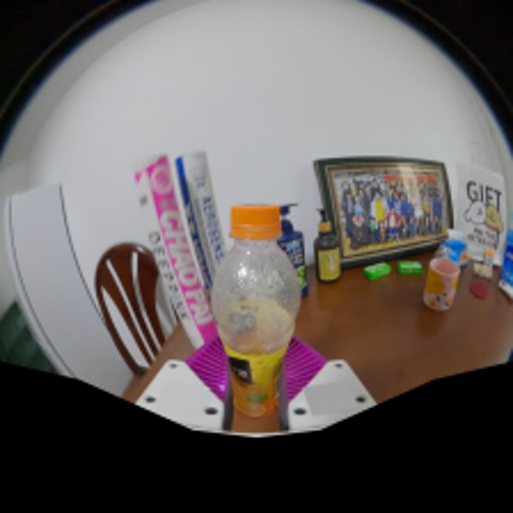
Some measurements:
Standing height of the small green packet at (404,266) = 1.0 inches
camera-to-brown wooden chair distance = 24.4 inches
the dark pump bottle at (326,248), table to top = 6.5 inches
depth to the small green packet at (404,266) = 18.9 inches
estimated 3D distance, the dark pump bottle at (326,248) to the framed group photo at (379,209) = 10.1 inches
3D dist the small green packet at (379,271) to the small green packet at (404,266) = 3.6 inches
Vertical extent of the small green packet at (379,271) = 1.0 inches
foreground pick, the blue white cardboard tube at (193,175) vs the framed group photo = the blue white cardboard tube
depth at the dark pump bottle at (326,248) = 20.2 inches
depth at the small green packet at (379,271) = 19.9 inches
